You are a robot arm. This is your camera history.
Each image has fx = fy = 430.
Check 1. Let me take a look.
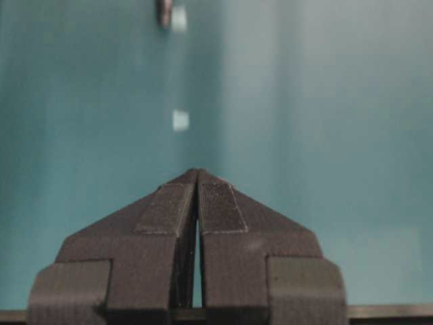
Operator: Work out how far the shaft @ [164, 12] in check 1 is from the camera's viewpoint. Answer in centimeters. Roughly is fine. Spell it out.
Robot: Thirty-six centimetres
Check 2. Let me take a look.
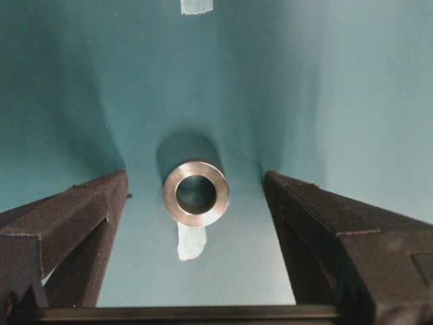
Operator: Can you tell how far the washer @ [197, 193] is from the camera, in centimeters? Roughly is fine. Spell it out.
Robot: Fifteen centimetres
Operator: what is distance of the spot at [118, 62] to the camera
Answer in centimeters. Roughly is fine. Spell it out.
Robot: Fifteen centimetres
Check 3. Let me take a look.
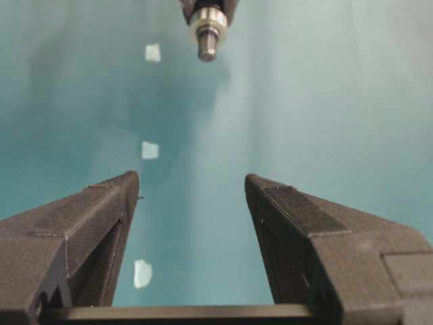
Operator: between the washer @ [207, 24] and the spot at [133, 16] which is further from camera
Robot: The spot at [133, 16]
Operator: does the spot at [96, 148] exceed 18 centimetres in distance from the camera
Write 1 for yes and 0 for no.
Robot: 1
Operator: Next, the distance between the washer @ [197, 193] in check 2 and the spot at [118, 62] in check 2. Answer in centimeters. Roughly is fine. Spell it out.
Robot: Five centimetres
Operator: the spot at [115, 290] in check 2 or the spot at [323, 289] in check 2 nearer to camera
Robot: The spot at [323, 289] in check 2
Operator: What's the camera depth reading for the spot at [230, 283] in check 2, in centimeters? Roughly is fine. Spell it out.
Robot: Seventeen centimetres
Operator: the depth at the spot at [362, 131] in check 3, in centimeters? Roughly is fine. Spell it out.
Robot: Thirty-six centimetres
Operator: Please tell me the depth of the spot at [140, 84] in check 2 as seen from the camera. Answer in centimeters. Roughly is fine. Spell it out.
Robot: Fifteen centimetres
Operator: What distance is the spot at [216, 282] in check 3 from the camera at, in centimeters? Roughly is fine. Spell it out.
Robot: Thirty centimetres
